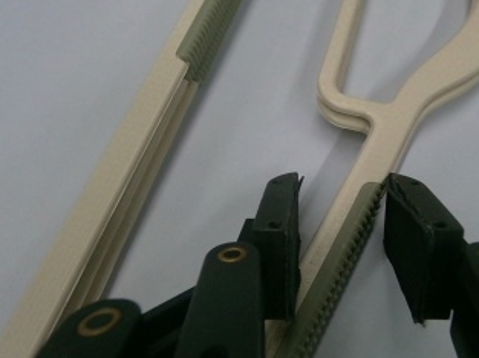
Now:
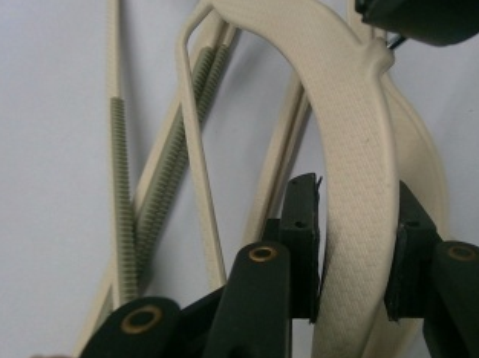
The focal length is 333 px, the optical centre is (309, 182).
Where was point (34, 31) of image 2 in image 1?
out of view
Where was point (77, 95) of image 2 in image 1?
out of view
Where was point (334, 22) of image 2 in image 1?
moved
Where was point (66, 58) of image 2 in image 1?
out of view
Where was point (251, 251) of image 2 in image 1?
on the gripper
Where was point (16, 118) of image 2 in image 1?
out of view
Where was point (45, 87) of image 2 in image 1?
out of view
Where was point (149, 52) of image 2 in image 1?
out of view
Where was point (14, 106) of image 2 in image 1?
out of view
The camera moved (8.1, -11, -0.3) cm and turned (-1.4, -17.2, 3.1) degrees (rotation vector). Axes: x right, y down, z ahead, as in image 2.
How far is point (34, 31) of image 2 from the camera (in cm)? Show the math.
Same point in image 1: out of view, so can't triangulate
Depth by eye ≈ 22.5 cm
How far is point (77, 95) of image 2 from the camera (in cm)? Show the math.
Same point in image 1: out of view, so can't triangulate
Depth by eye ≈ 19.3 cm
